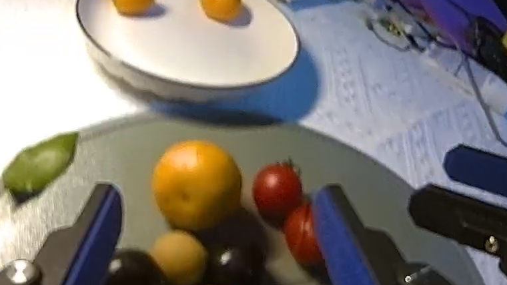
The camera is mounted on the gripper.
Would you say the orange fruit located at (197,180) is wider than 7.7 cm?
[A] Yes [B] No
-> [B]
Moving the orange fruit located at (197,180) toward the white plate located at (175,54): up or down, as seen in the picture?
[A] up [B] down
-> [A]
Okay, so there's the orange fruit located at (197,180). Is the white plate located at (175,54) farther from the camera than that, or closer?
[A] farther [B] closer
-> [A]
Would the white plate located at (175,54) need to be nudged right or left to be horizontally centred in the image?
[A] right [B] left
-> [A]
